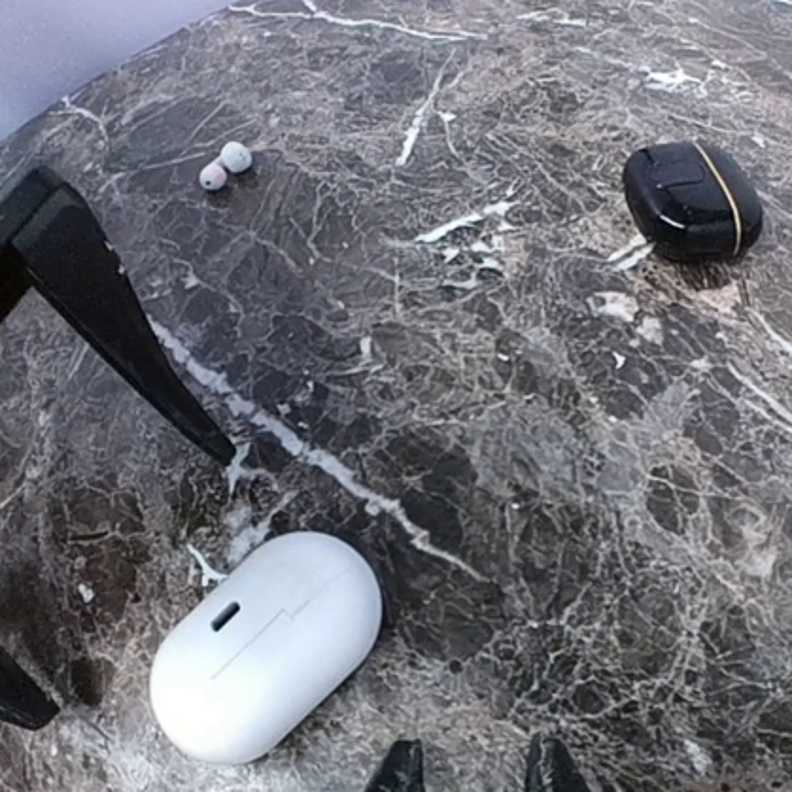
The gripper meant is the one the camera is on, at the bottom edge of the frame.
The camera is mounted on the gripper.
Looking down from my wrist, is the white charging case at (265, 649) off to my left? yep
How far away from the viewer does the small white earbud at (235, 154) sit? 10.8 inches
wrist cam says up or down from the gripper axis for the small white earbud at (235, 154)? up
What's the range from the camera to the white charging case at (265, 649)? 5.4 inches
